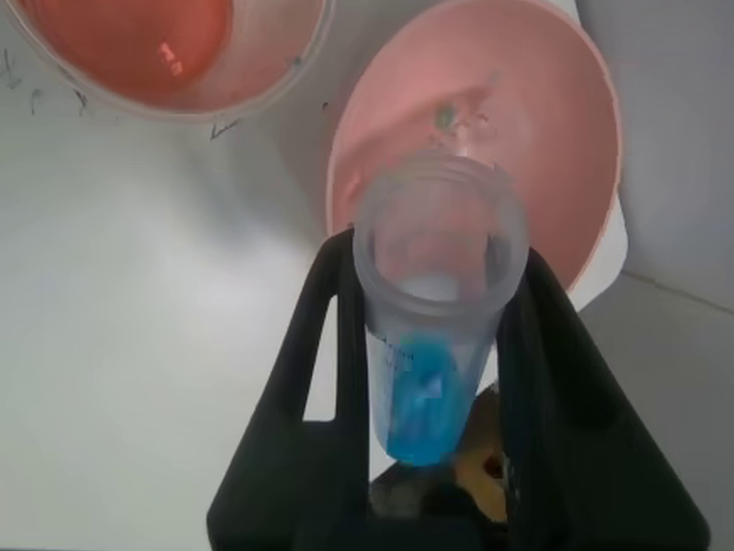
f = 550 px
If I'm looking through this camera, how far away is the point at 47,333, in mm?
237
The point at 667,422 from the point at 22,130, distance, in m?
0.523
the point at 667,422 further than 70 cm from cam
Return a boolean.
False
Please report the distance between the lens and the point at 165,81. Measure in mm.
224
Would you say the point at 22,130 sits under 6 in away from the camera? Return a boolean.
False
